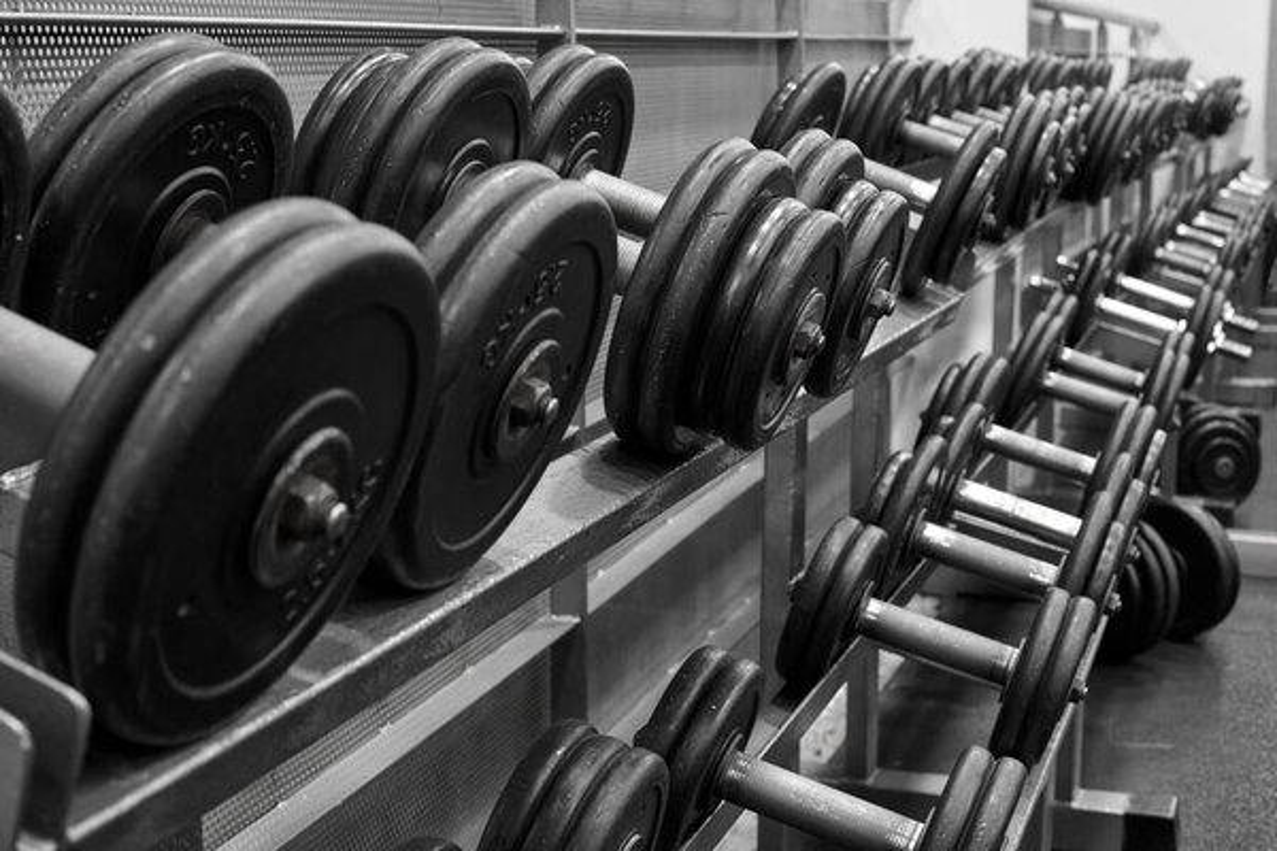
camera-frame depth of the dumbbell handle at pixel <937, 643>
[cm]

I'd say 180 centimeters.

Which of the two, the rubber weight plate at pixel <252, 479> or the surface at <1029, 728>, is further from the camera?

I think the surface at <1029, 728>.

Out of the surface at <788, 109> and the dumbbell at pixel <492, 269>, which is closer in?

The dumbbell at pixel <492, 269> is closest.

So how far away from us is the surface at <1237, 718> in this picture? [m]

Maybe 2.50 meters.

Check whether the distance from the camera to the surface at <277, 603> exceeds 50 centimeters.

yes

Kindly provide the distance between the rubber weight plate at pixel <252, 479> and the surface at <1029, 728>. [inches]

34 inches

